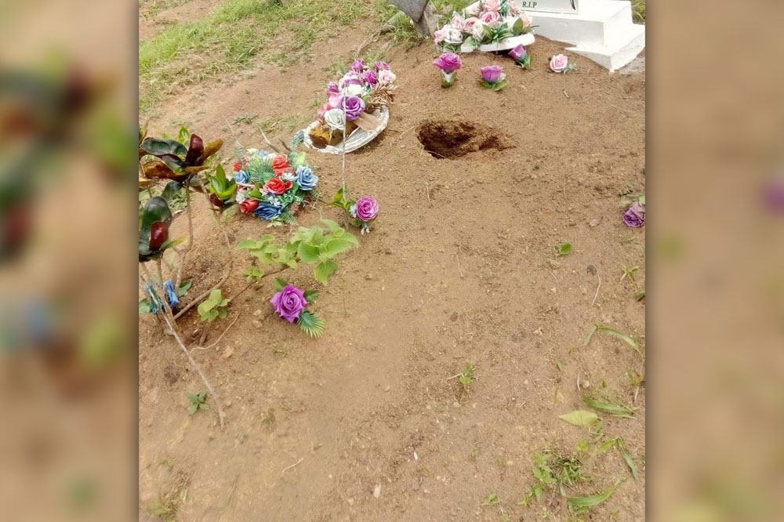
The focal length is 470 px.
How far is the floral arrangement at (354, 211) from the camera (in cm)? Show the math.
Endpoints: (333, 196), (370, 230)
Physical size ~ 26.5 cm
Apparent size = sqrt((370 - 333)**2 + (230 - 196)**2) = 50 px
Distance = focal length * physical size / apparent size = 470 * 26.5 / 50 = 249.1 cm
